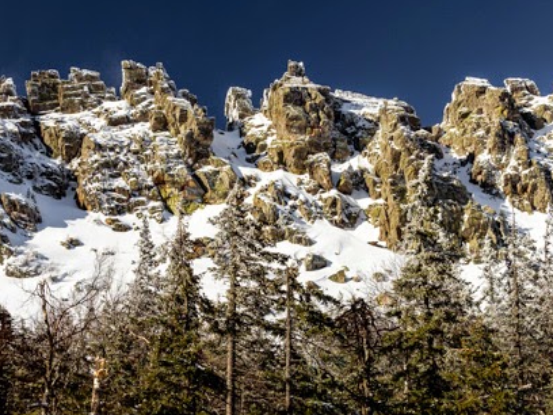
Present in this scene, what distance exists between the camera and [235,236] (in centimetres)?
2174

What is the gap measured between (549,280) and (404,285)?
20.7 metres

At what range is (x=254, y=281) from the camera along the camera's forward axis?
71.8ft

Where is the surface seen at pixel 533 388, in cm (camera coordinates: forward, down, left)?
(2627, 860, -1211)

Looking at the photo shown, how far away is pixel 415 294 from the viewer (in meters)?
22.6

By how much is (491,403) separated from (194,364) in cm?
1045

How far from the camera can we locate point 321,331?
2197cm

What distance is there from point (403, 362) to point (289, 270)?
6238 millimetres

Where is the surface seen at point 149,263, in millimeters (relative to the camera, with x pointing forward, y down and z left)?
(41809, 4266, 9247)

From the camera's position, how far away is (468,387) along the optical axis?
20.3 meters

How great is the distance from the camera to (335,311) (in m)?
25.7

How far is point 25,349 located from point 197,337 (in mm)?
5756

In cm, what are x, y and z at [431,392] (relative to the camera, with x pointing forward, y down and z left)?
(2145, 717, -596)

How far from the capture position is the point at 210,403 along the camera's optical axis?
68.3 ft

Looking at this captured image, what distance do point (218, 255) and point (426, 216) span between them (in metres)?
9.01

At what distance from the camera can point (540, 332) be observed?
109 ft

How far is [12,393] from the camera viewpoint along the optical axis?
29.8 metres

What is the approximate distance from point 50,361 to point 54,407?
12.7ft
